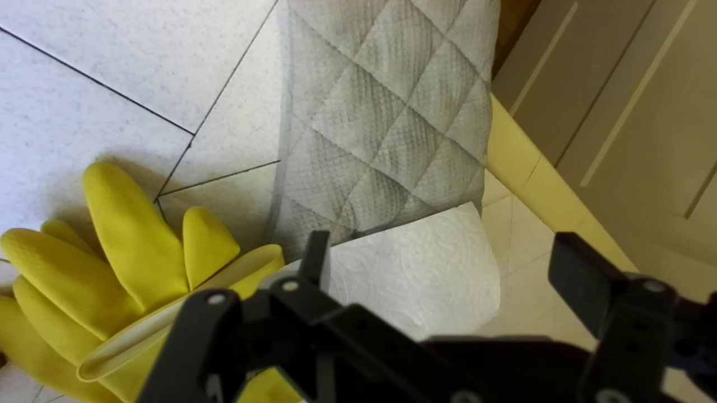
The cuff located at [140, 342] — depth? In millimetres, please. Leave out the unit. -> 231
Is the spot at pixel [623, 131] or is the counter located at [84, 101] the farther one from the camera? -> spot at pixel [623, 131]
Find the distance between the spot at pixel [367, 199] and the camera. In millimetres, please. Leave out the unit. -> 284
distance the cuff located at [140, 342] and the counter located at [84, 101]
In millimetres, please. Leave out the unit. -> 135
distance the spot at pixel [213, 383] and the spot at pixel [239, 266]
In millimetres, please. Leave out the unit. -> 175
How far off is the spot at pixel [623, 131] from the spot at pixel [547, 169]? In millimetres, please. Leave out the unit. -> 799
Give me the range from the camera to the spot at pixel [72, 156]. In millimetres, please. Leave out the unit. -> 220
